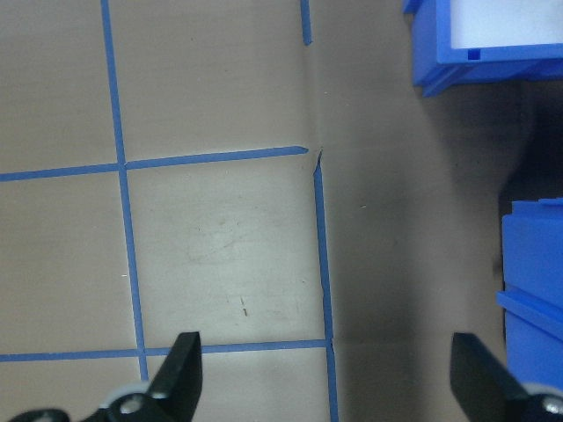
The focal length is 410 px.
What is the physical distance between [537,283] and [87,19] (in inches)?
22.35

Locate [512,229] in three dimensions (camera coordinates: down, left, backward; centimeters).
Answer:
(1.9, -22.9, -41.0)

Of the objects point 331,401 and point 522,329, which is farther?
point 331,401

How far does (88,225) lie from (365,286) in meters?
0.350

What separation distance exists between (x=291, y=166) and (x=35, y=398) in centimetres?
45.1

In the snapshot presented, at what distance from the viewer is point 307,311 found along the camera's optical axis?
49.6cm

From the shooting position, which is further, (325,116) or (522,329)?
(325,116)

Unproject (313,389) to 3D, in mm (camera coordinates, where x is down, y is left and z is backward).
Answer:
(220, -35, -502)

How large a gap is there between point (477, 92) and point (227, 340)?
41.7cm

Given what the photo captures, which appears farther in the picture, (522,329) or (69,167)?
(69,167)

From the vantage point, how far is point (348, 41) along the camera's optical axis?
47.0 cm

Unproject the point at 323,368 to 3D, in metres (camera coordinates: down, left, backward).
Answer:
(0.193, -0.047, -0.499)

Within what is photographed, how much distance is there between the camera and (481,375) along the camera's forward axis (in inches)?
4.57

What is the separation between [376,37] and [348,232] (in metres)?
0.228

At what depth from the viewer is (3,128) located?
1.668 ft

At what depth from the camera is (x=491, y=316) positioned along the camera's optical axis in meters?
0.480

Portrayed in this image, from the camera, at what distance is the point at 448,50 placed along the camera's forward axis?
1.122 feet

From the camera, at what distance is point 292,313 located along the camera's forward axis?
19.57 inches

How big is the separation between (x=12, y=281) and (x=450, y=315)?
0.549 metres

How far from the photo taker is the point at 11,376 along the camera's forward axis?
53.1 centimetres

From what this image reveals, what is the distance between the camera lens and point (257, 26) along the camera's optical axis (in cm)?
47.7
